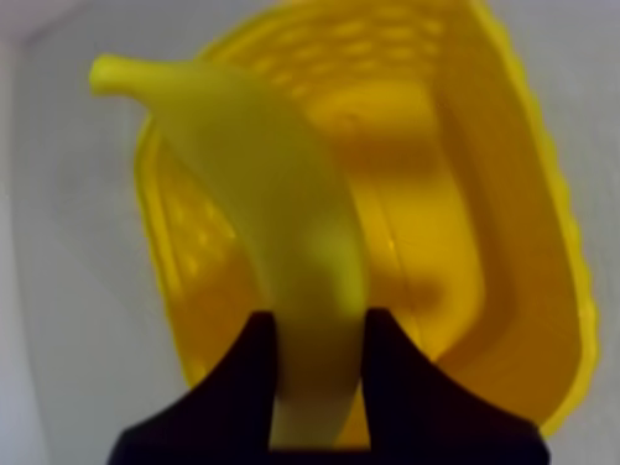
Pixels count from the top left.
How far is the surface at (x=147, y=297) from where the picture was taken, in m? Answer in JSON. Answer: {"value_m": 0.362}
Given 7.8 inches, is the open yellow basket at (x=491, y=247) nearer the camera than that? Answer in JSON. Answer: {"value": false}
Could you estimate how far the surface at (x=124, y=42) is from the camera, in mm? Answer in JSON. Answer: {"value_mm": 374}
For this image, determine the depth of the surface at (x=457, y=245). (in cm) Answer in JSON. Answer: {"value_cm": 28.3}
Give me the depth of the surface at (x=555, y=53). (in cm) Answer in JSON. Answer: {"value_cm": 27.1}
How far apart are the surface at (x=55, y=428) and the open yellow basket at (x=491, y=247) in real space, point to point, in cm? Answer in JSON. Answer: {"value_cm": 43.7}
